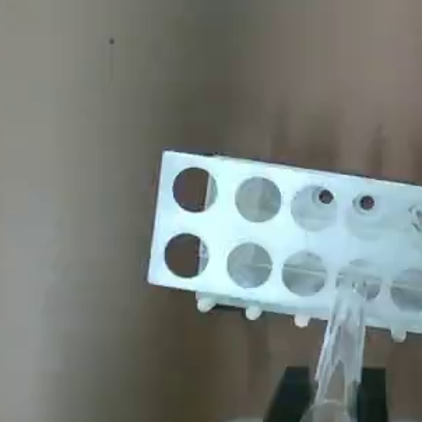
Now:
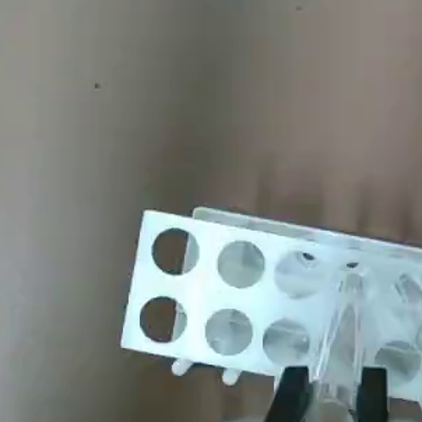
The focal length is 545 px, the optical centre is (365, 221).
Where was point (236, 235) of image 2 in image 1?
[253, 171]
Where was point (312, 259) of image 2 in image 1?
[328, 194]
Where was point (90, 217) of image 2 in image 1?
[111, 167]
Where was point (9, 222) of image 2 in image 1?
[34, 176]
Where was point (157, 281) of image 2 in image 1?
[179, 218]
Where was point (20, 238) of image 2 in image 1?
[46, 190]
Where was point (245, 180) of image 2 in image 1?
[259, 126]
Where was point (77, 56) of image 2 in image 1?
[89, 8]
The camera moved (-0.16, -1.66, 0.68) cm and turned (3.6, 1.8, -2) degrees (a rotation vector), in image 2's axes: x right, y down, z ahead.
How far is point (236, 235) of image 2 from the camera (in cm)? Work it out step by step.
In image 1: (253, 171)
Lens distortion: small
Without the rotation = (253, 171) rotated by (-3.6, -1.8, 2) degrees = (237, 201)
Parallax in y = 201 - 235 = -34 px
Pixels from centre = 201 - 221 = -20 px
Depth = (focal length * move down - pixels from centre * move ahead) / parallax = (545 * (-1.66) - (-20) * 0.68) / (-34) = (-904.7 - (-13.6)) / (-34) = -891.1 / (-34) = 26.2 cm
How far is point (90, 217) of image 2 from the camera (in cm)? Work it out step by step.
In image 1: (111, 167)
Lens distortion: small
Without the rotation = (111, 167) rotated by (-3.6, -1.8, 2) degrees = (93, 192)
Parallax in y = 192 - 217 = -25 px
Pixels from centre = 192 - 221 = -29 px
Depth = (focal length * move down - pixels from centre * move ahead) / parallax = (545 * (-1.66) - (-29) * 0.68) / (-25) = (-904.7 - (-19.72)) / (-25) = -884.98 / (-25) = 35.4 cm
